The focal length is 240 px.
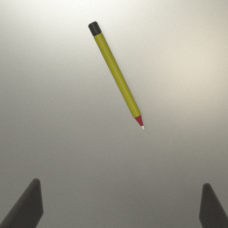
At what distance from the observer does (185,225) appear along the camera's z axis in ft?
0.876

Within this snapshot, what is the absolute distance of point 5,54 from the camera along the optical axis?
22.2 cm

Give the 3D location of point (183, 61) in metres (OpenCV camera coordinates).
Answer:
(0.063, -0.047, 0.215)

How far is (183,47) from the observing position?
21.1 cm

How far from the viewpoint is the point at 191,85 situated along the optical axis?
22.0 cm

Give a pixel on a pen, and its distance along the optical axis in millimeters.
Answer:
[115,71], 212 millimeters

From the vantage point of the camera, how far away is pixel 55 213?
27.0 centimetres

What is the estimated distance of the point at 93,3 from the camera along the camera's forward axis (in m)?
0.205

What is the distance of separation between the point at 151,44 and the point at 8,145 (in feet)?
0.560

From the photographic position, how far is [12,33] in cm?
21.6

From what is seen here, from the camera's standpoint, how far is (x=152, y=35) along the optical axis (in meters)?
0.210

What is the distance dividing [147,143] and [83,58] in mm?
102

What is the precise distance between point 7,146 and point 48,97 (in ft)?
0.224

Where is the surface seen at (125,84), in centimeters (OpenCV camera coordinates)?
(1.1, -2.6, 21.7)
